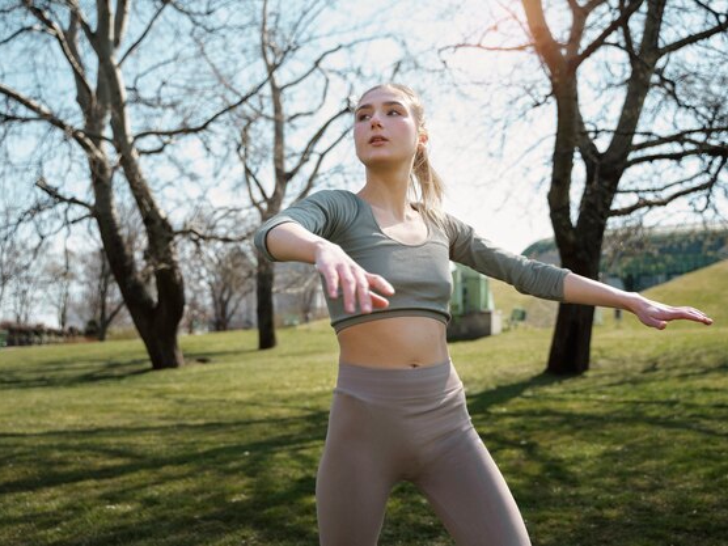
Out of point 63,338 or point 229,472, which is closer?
point 229,472

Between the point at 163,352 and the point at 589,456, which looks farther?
the point at 163,352

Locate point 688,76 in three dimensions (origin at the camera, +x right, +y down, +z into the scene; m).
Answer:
(4.83, -2.93, 11.61)

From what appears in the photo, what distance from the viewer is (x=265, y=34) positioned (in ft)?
75.0

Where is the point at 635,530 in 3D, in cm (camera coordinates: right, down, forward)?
(189, 180, 543)

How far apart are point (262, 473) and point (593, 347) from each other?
12.1 meters

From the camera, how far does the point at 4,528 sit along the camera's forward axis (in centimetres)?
582

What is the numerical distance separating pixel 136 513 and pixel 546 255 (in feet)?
104

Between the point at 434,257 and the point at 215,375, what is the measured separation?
14692 millimetres

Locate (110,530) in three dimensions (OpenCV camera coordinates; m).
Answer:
(-1.85, 1.89, 5.69)

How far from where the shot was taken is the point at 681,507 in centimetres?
591

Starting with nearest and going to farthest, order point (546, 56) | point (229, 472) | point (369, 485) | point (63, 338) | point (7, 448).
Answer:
point (369, 485) → point (229, 472) → point (7, 448) → point (546, 56) → point (63, 338)

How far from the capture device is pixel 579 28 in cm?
1147

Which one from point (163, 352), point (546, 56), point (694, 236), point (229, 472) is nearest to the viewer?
point (229, 472)

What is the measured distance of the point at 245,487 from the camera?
684 centimetres

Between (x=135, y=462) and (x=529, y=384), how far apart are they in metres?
7.05

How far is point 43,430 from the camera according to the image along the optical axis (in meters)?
10.2

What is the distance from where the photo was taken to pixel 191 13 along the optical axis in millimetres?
16900

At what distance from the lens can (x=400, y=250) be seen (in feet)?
8.89

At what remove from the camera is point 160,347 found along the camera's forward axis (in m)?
18.9

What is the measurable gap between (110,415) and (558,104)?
8069mm

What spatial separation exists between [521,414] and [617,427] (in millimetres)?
1528

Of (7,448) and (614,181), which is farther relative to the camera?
(614,181)
